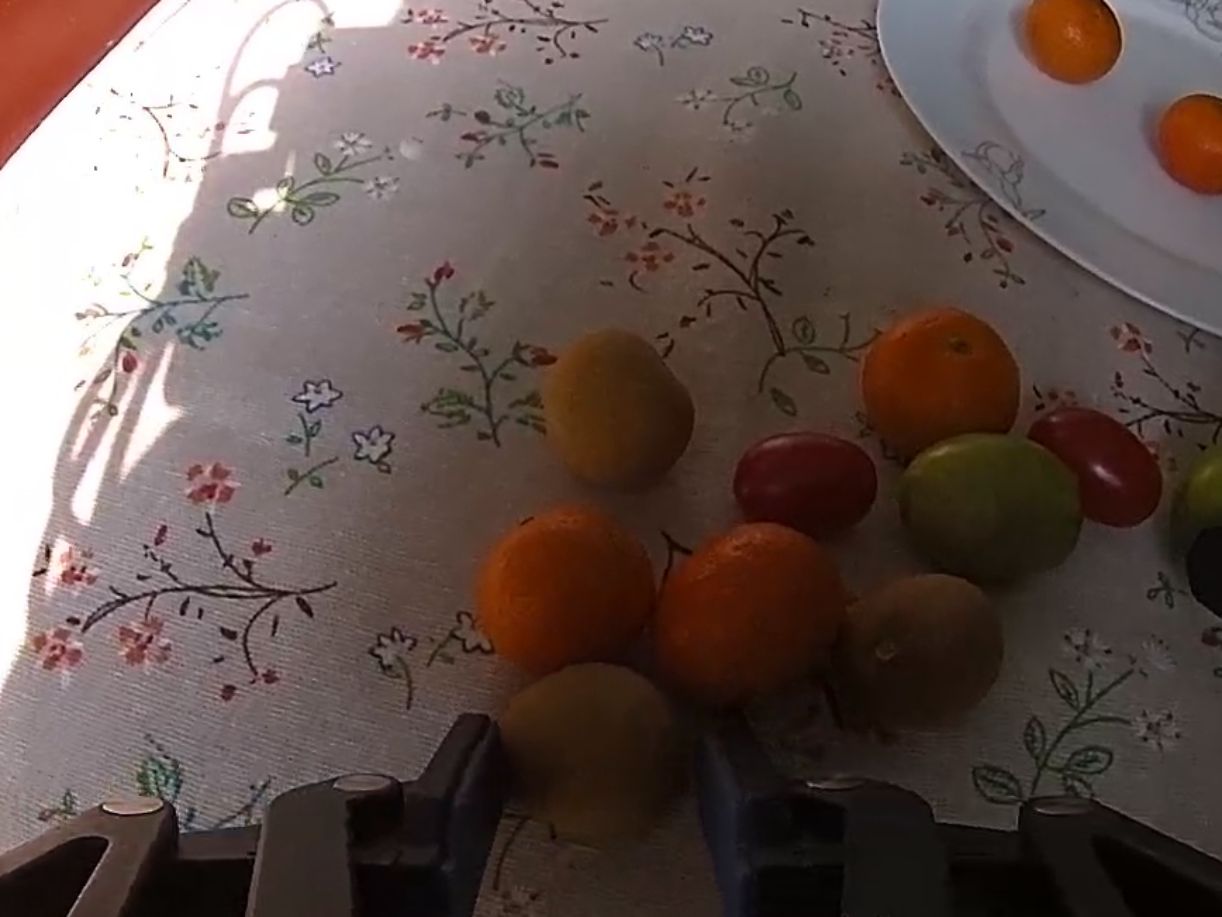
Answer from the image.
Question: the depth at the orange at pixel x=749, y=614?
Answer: Maybe 16.2 cm.

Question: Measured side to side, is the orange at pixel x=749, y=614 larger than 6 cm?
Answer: No

